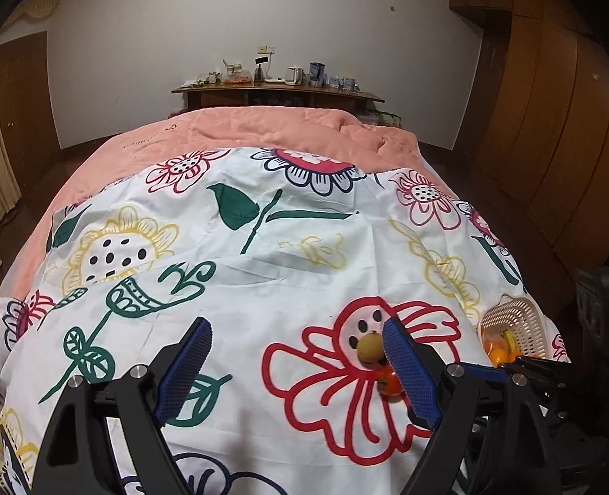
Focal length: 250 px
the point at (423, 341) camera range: 21.6 centimeters
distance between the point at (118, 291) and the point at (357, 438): 24.9 centimeters
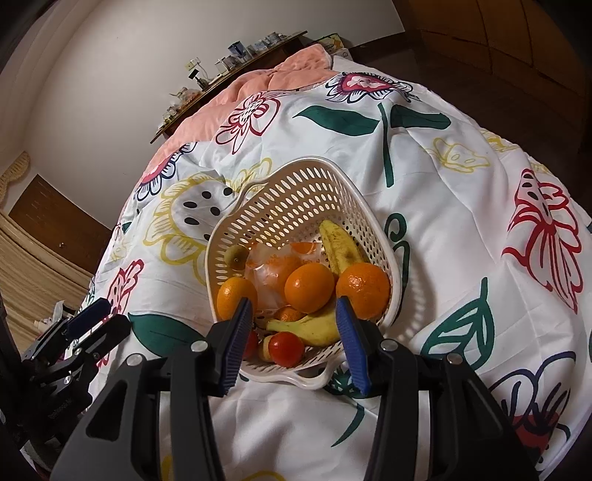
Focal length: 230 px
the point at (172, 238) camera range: 25.2 centimeters
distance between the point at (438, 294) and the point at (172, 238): 28.2 centimeters
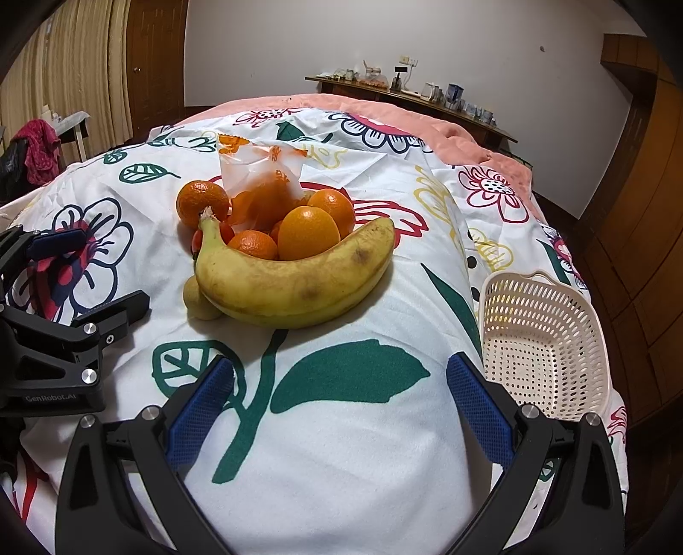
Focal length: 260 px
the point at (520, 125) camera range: 190.4 centimeters
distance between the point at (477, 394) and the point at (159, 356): 14.4 centimeters
